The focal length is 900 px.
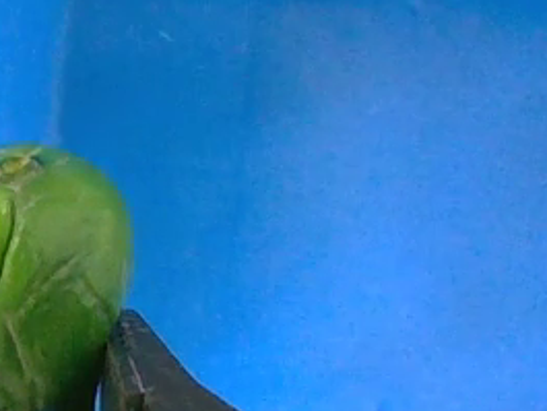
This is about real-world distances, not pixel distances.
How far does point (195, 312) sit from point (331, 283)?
47mm

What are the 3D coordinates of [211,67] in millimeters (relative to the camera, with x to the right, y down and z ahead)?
(-22, -48, 313)

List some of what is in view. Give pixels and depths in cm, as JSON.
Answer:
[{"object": "long green pod", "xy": [23, 273], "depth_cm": 12.0}]

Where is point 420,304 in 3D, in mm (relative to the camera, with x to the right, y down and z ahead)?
(47, 34, 325)

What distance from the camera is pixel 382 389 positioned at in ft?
1.05

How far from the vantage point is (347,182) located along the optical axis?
12.65 inches

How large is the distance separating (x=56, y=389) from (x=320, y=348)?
19.6cm

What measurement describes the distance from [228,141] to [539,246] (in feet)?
0.37

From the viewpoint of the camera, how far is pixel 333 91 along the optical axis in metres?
0.32

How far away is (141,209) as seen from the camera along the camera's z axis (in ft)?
1.00

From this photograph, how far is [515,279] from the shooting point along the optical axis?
0.33m

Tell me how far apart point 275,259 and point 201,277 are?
0.086ft

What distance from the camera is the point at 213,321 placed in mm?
310

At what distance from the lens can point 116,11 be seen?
306 mm

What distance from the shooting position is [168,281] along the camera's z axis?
1.009 feet
